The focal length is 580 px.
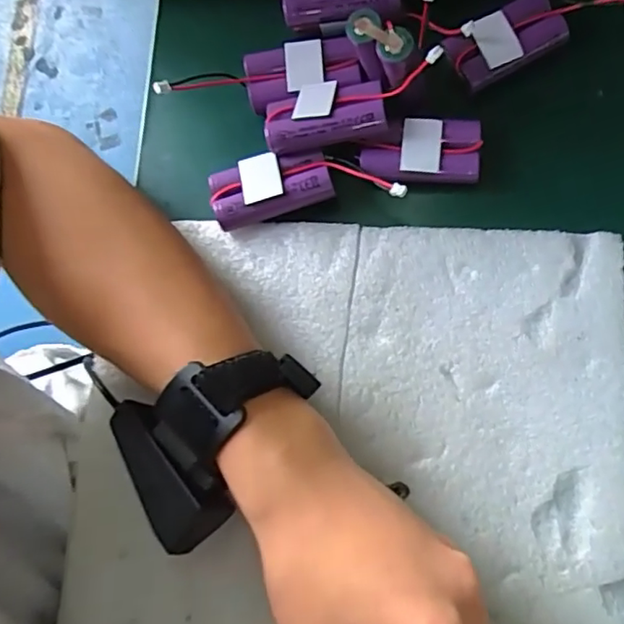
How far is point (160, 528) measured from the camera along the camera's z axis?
27.4 cm

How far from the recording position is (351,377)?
0.302 m

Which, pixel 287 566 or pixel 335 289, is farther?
pixel 335 289

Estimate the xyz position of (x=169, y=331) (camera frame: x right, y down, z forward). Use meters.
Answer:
(-0.061, 0.007, 0.271)

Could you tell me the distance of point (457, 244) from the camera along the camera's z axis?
0.301 meters

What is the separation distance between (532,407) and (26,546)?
0.859 feet

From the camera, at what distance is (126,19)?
3.781 ft

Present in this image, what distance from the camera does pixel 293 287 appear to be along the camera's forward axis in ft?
1.034

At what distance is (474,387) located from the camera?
29.1cm

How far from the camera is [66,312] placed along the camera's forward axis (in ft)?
0.956

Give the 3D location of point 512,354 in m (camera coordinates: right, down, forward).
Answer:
(0.104, 0.021, 0.287)

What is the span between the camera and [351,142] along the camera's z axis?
1.011ft

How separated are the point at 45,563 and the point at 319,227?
0.734 ft

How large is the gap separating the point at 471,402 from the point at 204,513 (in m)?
0.136

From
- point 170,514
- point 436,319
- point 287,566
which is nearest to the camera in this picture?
point 287,566

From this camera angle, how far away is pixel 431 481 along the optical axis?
29.2 cm

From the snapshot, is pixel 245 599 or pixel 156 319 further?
pixel 245 599

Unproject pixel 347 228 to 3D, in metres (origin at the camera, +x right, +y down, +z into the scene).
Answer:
(0.022, -0.048, 0.316)

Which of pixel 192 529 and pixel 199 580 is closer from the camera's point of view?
pixel 192 529

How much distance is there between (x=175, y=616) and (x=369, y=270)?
0.195 meters

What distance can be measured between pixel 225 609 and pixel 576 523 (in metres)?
0.177

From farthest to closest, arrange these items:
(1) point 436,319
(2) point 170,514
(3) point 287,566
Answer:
(1) point 436,319
(2) point 170,514
(3) point 287,566

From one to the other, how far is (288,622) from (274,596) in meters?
0.010
